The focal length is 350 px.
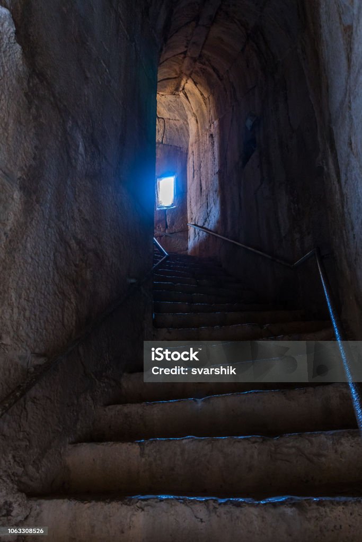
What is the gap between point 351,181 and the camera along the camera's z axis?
182cm

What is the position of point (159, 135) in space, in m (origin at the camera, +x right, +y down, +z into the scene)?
(-0.55, -3.55, 9.26)

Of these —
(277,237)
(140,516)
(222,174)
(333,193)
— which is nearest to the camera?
(140,516)

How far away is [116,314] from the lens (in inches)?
87.6

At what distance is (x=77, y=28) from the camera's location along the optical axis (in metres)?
1.94

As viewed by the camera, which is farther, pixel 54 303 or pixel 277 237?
pixel 277 237

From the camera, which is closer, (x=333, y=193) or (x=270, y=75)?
(x=333, y=193)

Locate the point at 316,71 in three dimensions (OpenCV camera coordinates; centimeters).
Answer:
(91, -134, 238)

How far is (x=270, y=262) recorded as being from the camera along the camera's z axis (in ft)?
12.6

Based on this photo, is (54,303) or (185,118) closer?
(54,303)

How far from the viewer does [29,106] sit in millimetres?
1467

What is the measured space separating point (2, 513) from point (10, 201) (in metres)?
1.10

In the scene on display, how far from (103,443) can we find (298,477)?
83 centimetres

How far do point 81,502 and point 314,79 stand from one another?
2770 millimetres

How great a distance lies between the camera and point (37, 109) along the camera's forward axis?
1524 millimetres

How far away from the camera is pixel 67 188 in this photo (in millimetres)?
1738

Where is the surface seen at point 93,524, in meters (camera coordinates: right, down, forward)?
(-0.31, 0.90, 1.26)

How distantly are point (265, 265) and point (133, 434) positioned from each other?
2614mm

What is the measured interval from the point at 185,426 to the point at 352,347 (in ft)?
3.28

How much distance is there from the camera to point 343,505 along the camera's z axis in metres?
1.14

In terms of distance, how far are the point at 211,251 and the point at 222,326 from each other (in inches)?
127

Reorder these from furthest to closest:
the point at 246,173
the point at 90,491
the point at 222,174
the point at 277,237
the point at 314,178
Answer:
the point at 222,174, the point at 246,173, the point at 277,237, the point at 314,178, the point at 90,491

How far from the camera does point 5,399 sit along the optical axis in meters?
1.21
